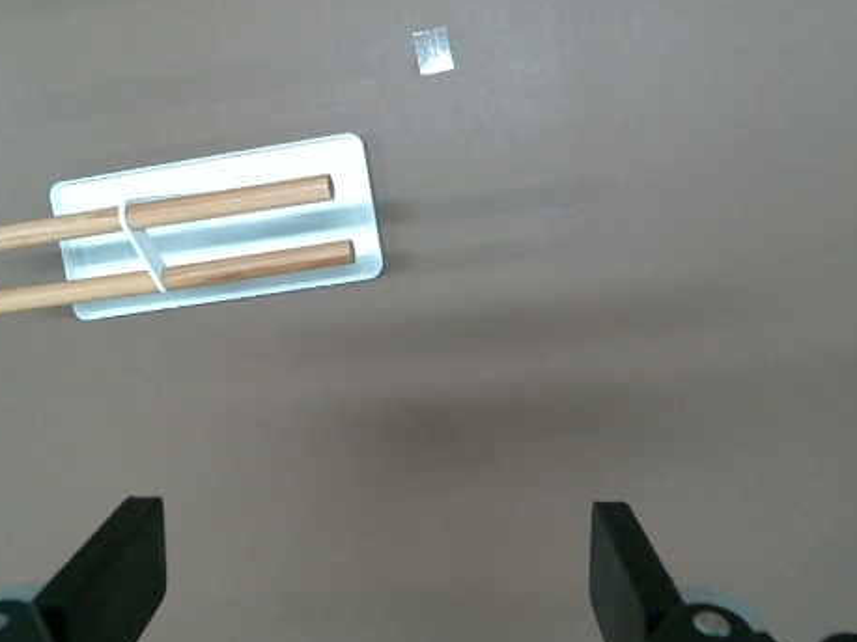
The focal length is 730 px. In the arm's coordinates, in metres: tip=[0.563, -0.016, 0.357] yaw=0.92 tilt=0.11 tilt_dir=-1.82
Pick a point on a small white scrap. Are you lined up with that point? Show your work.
Small white scrap: pixel (434, 56)
Where the gripper would land: (462, 261)
Gap right in the picture ~ -0.018 m
Gap up in the picture ~ 0.146 m
Picture right, in the arm's axes = (cos(yaw), sin(yaw)) = (cos(0.92), sin(0.92)) = (0.606, 0.796)
Picture up, in the arm's axes = (-sin(yaw), cos(yaw)) = (-0.796, 0.606)
Move = gap right * picture right + gap up * picture up = -0.018 * (0.606, 0.796) + 0.146 * (-0.796, 0.606) = (-0.127, 0.074) m
Goal = tip + move = (0.563, -0.016) + (-0.127, 0.074) = (0.436, 0.058) m
Distance to move = sqrt((-0.127)**2 + 0.074**2) = 0.147 m
Lined up (within 0.02 m)? 0.147 >= 0.02, so no
